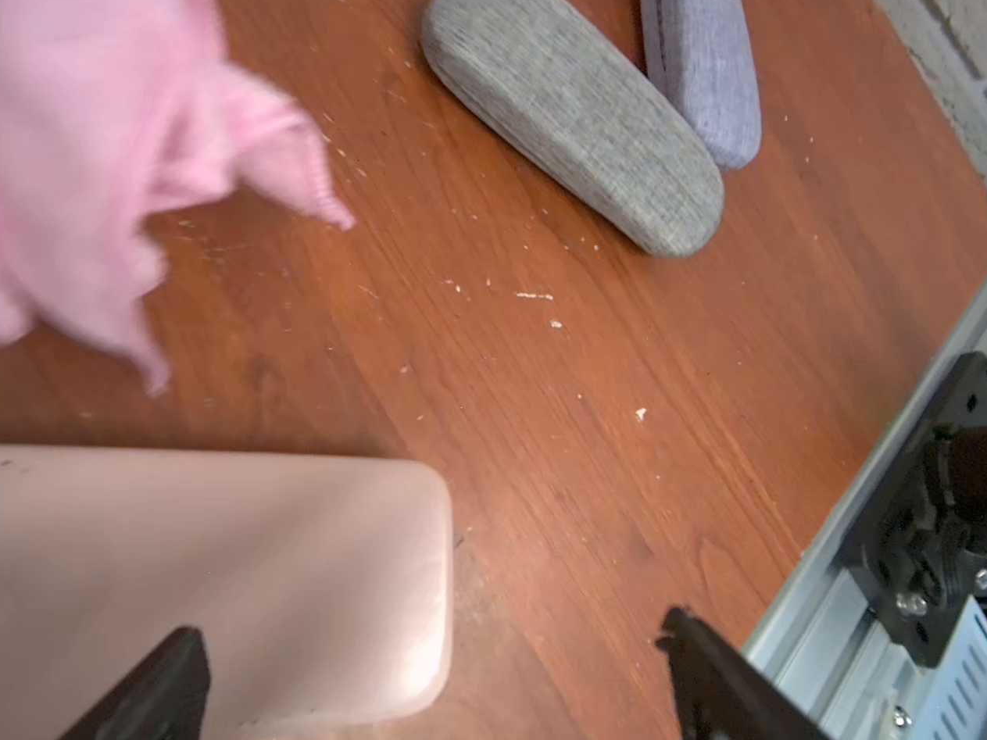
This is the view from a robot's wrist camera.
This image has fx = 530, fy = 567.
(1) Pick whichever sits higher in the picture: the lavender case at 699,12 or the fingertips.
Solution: the lavender case at 699,12
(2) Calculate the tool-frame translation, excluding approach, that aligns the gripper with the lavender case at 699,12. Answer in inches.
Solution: right by 5.1 inches, then up by 4.1 inches
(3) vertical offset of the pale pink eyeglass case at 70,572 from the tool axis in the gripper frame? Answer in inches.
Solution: down by 0.9 inches
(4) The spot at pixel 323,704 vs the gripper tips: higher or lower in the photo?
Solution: lower
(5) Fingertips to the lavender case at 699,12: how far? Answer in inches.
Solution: 11.7 inches
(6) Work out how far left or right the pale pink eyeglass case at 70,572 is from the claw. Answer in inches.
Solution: left by 3.7 inches
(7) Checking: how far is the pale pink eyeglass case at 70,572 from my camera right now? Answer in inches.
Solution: 5.2 inches
